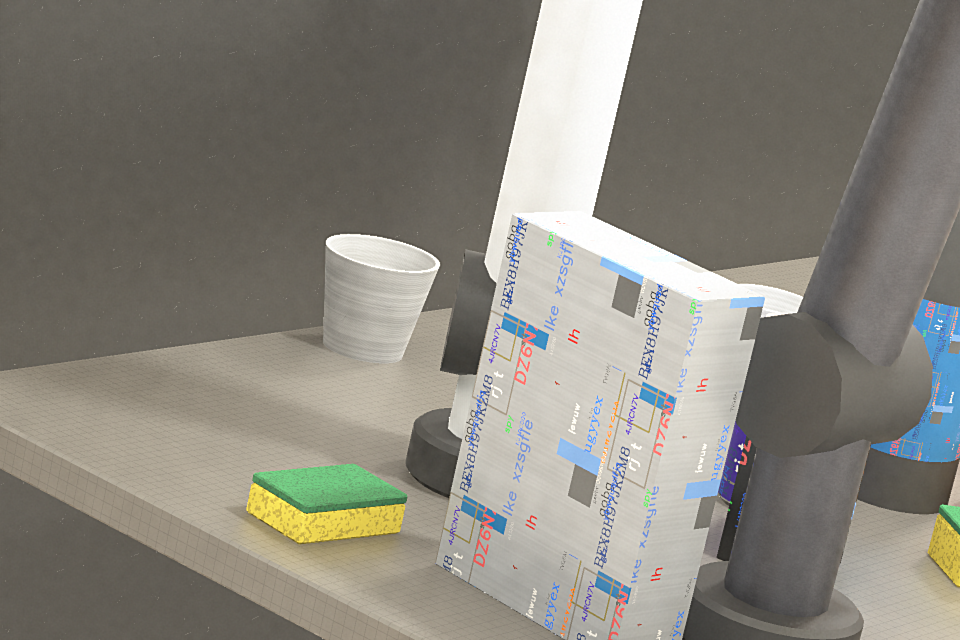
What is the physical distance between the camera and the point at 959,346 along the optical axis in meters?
2.375

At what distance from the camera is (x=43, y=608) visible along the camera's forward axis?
2.603m

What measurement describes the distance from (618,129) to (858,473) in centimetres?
98.8

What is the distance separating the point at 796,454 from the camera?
2.004 metres

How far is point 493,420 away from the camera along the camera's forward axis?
2064mm

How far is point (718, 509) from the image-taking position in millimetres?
2327

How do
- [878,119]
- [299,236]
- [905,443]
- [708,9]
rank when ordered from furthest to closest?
1. [708,9]
2. [299,236]
3. [905,443]
4. [878,119]

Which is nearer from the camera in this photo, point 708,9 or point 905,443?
point 905,443

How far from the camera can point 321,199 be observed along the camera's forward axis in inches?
106.18

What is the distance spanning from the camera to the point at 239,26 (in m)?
2.550

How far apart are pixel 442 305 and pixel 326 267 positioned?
400 mm

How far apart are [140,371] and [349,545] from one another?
305mm

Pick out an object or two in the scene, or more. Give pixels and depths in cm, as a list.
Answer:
- sponge (326, 503): 209.2 cm
- box (597, 430): 200.2 cm

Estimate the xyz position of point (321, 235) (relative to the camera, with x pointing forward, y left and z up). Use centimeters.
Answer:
(271.3, 12.7, 6.8)

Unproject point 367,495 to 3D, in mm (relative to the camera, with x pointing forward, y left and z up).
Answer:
(2121, 70, -110)

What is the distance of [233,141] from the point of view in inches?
101.96

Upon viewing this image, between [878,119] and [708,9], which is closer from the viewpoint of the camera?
[878,119]

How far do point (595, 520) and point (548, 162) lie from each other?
0.274 meters
